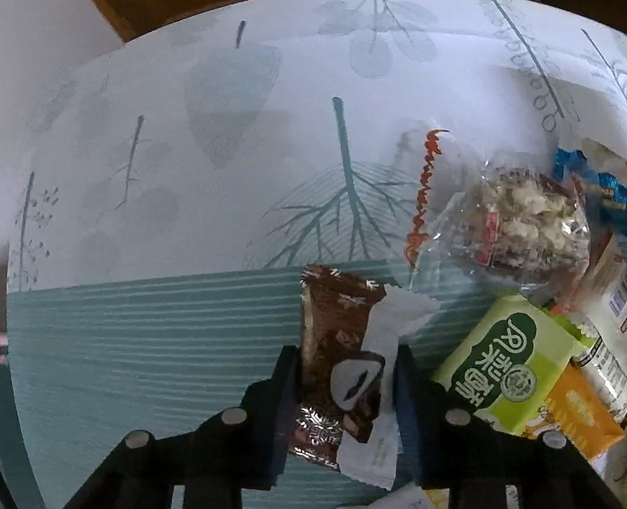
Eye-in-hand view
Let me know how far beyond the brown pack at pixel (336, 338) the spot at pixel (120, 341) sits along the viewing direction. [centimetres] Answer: 2.3 cm
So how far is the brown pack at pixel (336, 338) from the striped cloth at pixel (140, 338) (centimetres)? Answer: 8.9 cm
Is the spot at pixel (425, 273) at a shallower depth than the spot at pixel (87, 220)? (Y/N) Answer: Y
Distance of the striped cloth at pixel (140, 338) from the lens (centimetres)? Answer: 12.9 cm
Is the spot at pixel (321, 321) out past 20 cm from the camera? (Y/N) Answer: N
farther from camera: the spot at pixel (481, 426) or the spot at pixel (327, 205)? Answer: The spot at pixel (327, 205)
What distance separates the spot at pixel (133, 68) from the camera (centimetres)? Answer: 16.7 cm
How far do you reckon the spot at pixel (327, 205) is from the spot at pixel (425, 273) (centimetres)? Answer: 4.7 cm
